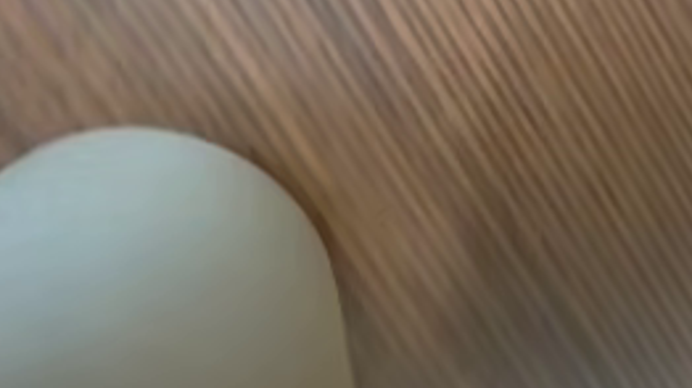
Question: camera to pixel (379, 333) longer than camera to pixel (59, 265)?
Answer: Yes.

Question: What's the depth of pixel (368, 249) in this frame? Report lengths in cm. Roughly is fine.
Answer: 15

Question: Ranking pixel (133, 384) and pixel (611, 122) by distance from the camera, which comes out farther?
Answer: pixel (611, 122)

Question: Tell me if pixel (146, 370) is nearer to the camera than 10 centimetres.
Answer: Yes.

Question: What distance separates pixel (239, 386) from the camera? Report lengths in cm. Roughly is fine.
Answer: 8

